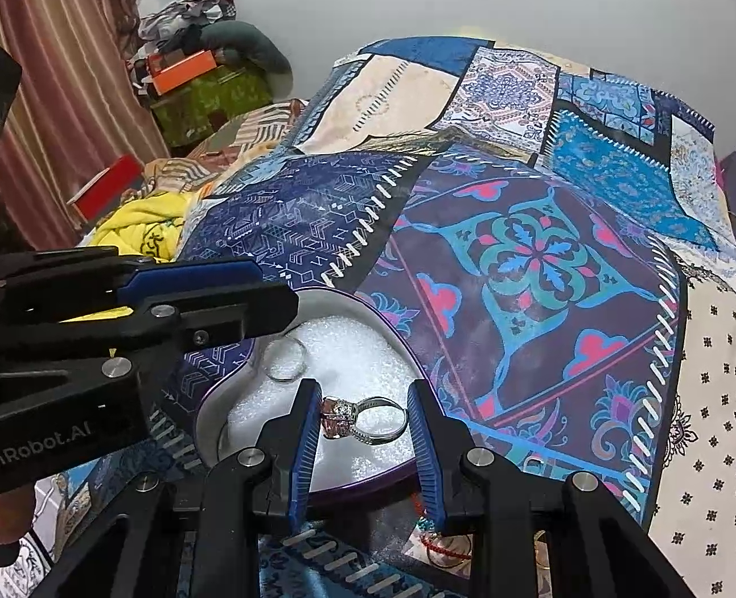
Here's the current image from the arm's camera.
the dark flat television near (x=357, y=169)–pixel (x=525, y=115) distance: No dark flat television visible.
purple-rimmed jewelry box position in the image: (x=370, y=488)
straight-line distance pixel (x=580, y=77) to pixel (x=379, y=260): 60.5 cm.
